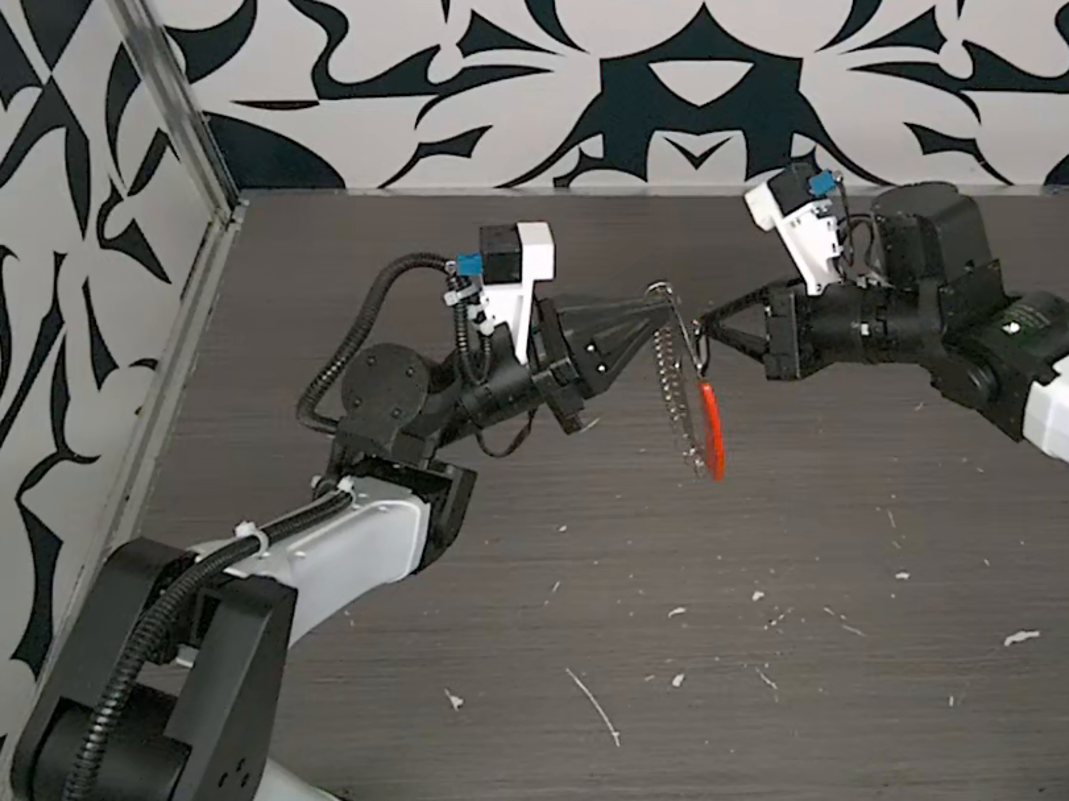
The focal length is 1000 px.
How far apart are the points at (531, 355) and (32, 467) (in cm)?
56.2
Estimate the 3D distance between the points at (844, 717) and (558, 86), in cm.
73.6
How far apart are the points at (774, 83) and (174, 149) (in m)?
0.715
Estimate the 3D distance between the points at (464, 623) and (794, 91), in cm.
69.5
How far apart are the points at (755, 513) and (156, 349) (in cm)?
70.9
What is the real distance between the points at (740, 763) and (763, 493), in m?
0.250
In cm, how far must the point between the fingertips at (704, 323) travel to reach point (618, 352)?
9.2
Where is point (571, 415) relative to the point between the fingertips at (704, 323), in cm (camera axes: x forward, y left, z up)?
-9.1, 9.6, -6.1
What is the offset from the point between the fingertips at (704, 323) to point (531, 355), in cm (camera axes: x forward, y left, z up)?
-10.4, 12.2, -1.8
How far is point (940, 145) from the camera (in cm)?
125.2
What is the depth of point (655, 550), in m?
0.943
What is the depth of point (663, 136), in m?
1.230
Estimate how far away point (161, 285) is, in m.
1.169
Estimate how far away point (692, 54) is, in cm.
113.0
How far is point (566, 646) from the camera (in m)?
0.884
